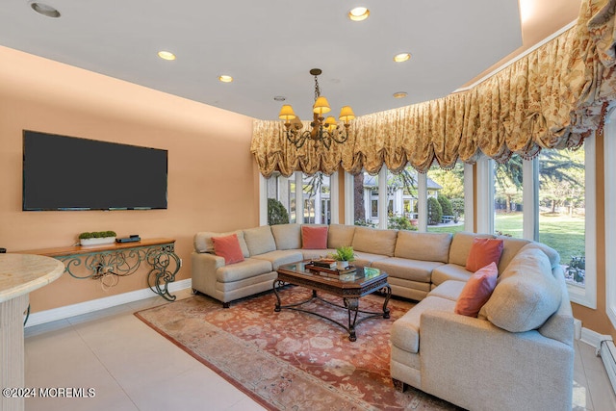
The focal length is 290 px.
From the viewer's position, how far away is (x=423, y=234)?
4406 mm

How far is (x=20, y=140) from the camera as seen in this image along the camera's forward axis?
3121mm

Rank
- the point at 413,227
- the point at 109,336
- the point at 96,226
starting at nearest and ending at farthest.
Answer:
the point at 109,336
the point at 96,226
the point at 413,227

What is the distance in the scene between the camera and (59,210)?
10.8 ft

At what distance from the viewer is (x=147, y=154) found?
4.01 meters

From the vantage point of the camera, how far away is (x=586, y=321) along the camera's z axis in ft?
9.40

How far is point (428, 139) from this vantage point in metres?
4.42

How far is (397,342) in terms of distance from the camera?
206cm

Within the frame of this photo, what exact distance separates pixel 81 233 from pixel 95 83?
188 cm

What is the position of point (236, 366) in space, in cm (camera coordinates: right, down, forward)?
(-60, 134, 242)

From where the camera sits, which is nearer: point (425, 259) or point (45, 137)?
point (45, 137)

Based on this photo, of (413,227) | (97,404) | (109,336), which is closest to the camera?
(97,404)

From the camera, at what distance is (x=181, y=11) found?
7.27ft

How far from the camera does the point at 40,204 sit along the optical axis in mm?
3154

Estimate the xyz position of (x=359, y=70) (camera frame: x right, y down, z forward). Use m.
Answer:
(0.57, -1.50, 3.23)

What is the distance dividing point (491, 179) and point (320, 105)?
9.43 ft

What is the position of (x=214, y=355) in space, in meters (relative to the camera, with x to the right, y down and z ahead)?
(-0.83, 1.33, 2.58)

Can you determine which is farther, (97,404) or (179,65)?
(179,65)

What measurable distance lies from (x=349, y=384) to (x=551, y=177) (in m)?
3.30

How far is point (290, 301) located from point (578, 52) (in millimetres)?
3632

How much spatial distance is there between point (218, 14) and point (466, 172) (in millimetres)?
3901

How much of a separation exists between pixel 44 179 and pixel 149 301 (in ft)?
6.26
